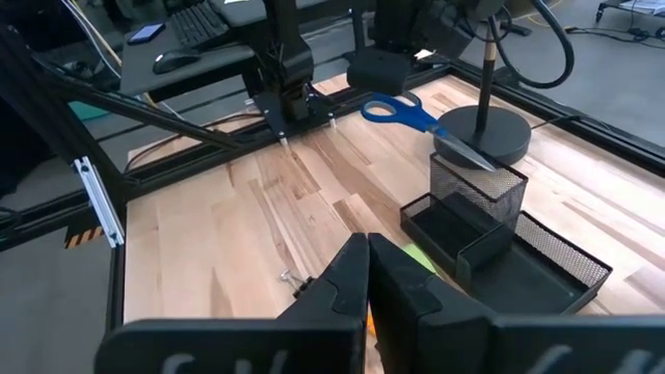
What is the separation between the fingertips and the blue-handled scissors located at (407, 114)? 345 millimeters from the fingertips.
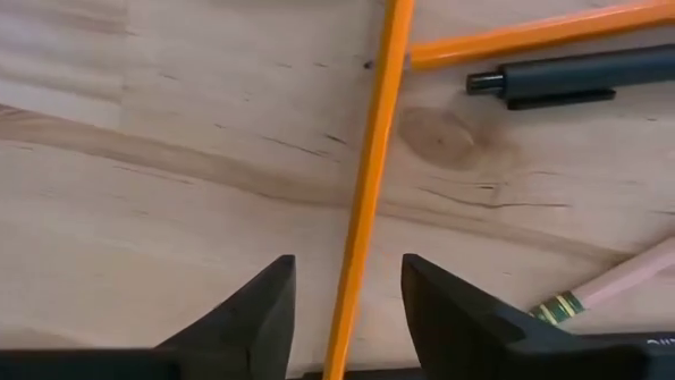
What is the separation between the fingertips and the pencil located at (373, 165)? 32 millimeters from the fingertips.
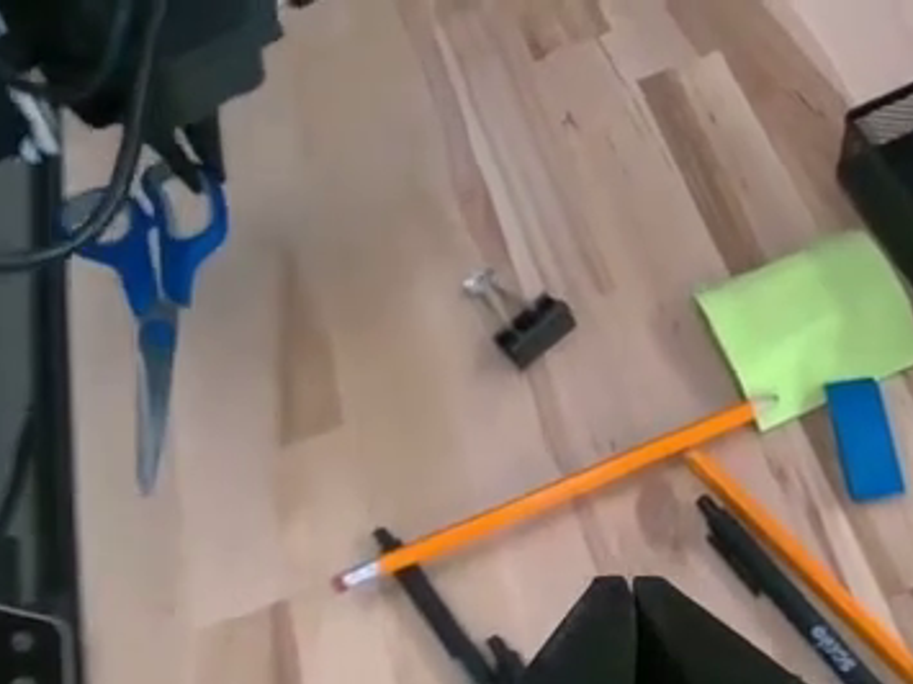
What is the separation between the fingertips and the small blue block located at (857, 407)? 240 millimeters from the fingertips.
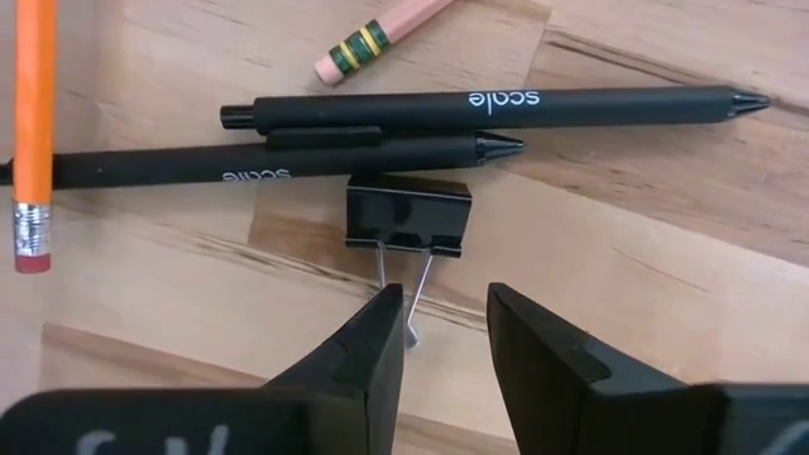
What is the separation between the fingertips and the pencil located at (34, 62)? 116 millimeters from the fingertips.
